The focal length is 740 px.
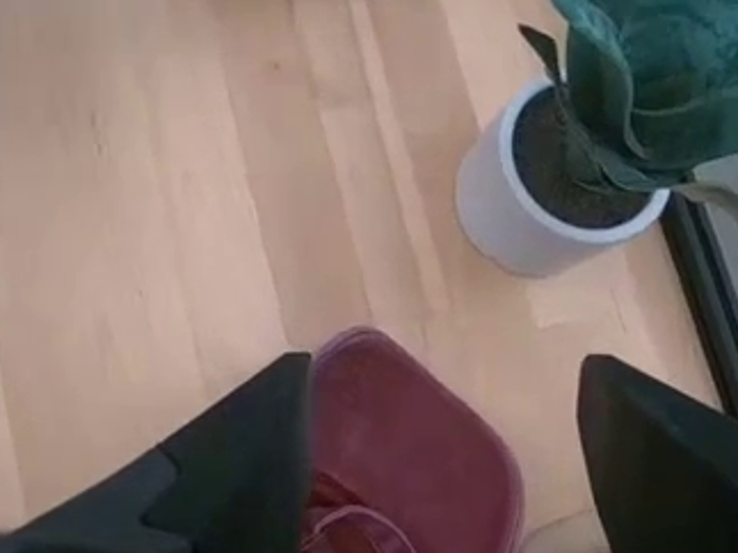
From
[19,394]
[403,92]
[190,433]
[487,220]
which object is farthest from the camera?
[403,92]

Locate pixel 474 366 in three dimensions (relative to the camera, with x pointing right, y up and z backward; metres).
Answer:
(0.058, -0.050, -0.412)

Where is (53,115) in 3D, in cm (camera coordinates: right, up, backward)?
(-16.9, 8.6, -39.7)

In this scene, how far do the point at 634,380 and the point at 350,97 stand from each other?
0.363 metres

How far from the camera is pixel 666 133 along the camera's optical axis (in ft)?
0.978

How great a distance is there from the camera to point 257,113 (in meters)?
0.421

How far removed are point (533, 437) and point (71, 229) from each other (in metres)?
0.271

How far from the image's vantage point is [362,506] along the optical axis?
1.193 ft

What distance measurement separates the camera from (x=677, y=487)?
0.078m

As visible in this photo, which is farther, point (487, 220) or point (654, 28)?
point (487, 220)

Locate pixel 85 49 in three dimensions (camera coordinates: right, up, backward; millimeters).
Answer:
(-156, 126, -410)

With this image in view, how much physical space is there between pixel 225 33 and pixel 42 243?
0.157 meters

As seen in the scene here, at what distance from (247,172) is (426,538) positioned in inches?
8.47

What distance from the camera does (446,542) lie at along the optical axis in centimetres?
36.5

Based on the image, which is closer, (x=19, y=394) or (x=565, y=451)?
(x=19, y=394)

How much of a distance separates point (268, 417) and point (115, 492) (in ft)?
0.067

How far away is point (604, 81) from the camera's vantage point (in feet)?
0.927

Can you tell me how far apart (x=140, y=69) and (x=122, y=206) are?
0.081 metres

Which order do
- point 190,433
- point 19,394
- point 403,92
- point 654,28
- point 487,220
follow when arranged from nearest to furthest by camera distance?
point 190,433, point 654,28, point 19,394, point 487,220, point 403,92

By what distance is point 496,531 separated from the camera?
362 mm

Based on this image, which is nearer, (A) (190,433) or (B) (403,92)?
(A) (190,433)

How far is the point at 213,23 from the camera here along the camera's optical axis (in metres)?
0.428

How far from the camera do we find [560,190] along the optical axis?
0.368 metres
